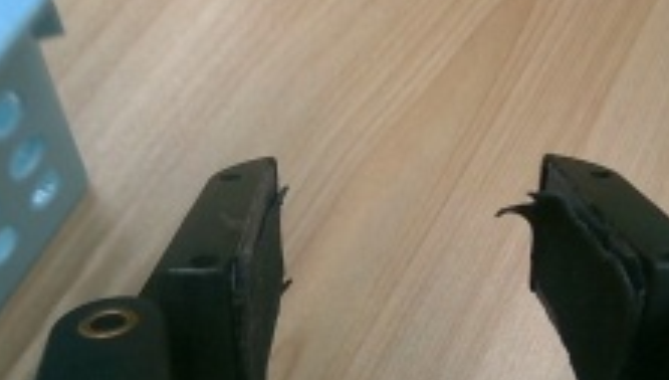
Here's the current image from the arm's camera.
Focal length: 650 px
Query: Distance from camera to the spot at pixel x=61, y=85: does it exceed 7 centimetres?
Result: Yes
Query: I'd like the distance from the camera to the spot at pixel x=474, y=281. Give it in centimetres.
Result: Estimated at 16.7 centimetres.
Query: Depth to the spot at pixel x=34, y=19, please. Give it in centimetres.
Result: It's 9.2 centimetres away.
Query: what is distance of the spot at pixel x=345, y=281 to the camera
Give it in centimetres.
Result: 16.4 centimetres.
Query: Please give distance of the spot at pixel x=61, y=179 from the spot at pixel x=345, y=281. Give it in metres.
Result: The distance is about 0.070 metres.
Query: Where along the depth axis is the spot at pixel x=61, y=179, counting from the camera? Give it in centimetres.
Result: Its depth is about 14.9 centimetres.
